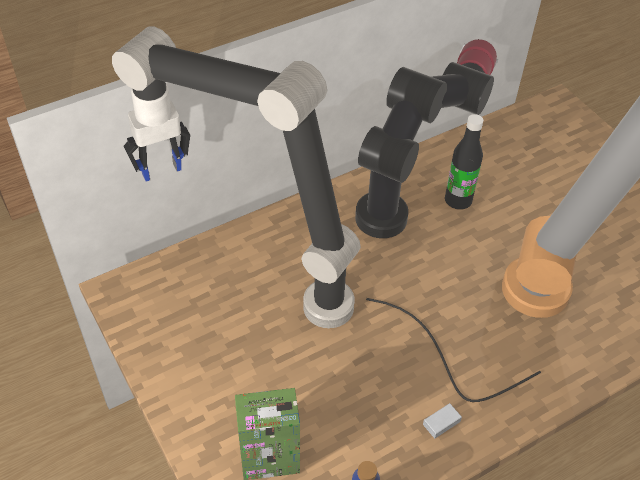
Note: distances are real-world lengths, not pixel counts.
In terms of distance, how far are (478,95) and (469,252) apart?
318mm

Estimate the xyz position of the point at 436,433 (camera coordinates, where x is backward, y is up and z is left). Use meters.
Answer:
(-1.483, -0.333, -0.201)

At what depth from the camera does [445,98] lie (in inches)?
66.63

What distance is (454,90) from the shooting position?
67.13 inches

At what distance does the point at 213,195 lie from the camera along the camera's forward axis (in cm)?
194.4

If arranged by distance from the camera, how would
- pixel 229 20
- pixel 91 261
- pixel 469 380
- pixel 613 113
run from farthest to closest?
pixel 229 20 → pixel 613 113 → pixel 91 261 → pixel 469 380

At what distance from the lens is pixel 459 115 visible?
223.2 cm

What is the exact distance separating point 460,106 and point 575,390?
1.999 feet

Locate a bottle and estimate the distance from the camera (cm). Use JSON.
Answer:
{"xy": [465, 166], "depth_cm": 174.0}

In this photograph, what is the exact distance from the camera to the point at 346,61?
1.87 m

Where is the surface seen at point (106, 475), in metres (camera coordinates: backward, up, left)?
(-2.210, -0.605, 0.548)

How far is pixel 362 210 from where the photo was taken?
178.5 cm

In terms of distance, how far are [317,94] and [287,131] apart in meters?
0.07

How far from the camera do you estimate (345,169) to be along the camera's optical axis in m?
2.14

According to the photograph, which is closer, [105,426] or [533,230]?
[533,230]

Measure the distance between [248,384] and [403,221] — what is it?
0.47m

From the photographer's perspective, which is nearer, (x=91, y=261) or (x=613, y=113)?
(x=91, y=261)

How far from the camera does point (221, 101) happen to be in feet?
5.76
